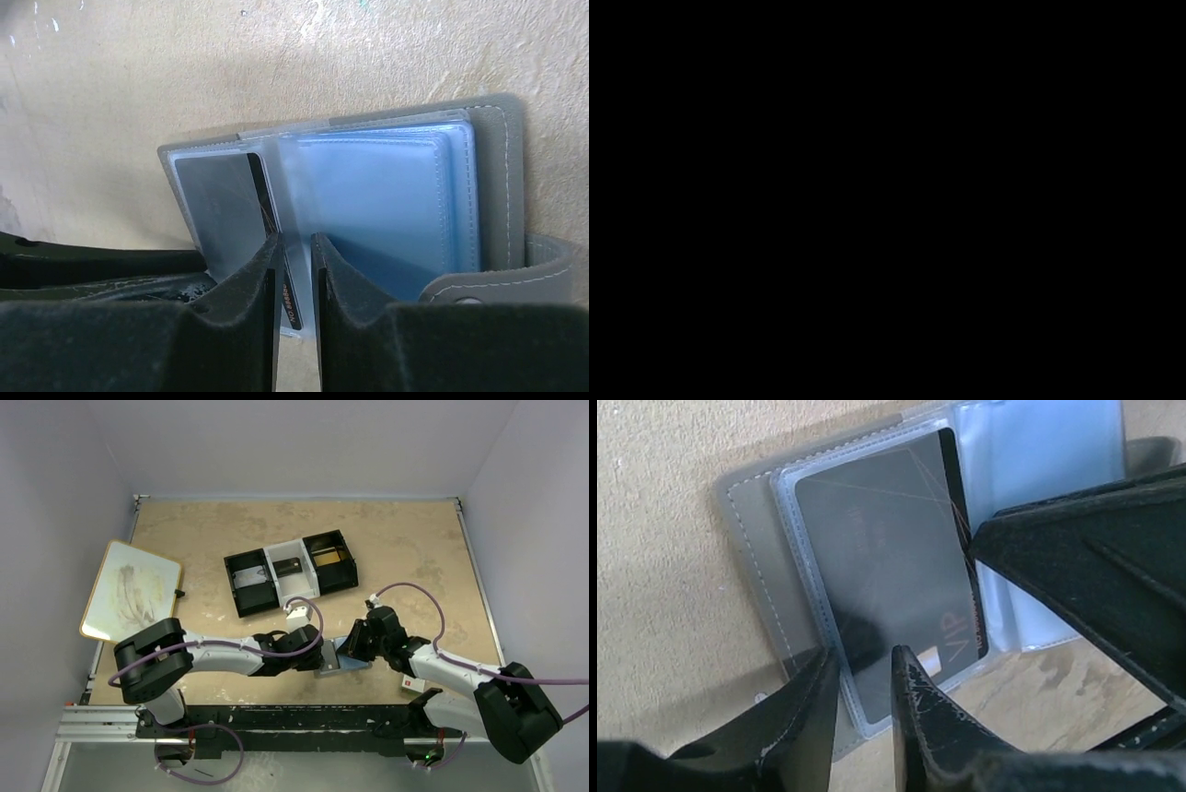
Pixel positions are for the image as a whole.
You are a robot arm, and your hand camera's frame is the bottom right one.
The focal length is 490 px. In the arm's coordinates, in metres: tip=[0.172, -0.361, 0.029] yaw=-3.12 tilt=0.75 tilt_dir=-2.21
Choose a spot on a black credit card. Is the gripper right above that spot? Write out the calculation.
Black credit card: at (885, 570)
Spot straight below the gripper: (852, 646)
Error right in the image ≈ 0.012 m
Error up in the image ≈ 0.024 m
Image right, in the arm's axes = (cos(yaw), sin(yaw)) = (cos(-3.12), sin(-3.12)) = (-1.000, -0.022)
Image up, in the arm's axes = (-sin(yaw), cos(yaw)) = (0.022, -1.000)
Move = error right · image right + error up · image up = 0.012 · (-1.000, -0.022) + 0.024 · (0.022, -1.000) = (-0.011, -0.024) m
Target = tip + move = (0.172, -0.361) + (-0.011, -0.024) = (0.161, -0.385) m
Length of the move = √((-0.011)² + (-0.024)²) = 0.026 m
Lined up (within 0.02 m)? 0.026 ≥ 0.02, so no
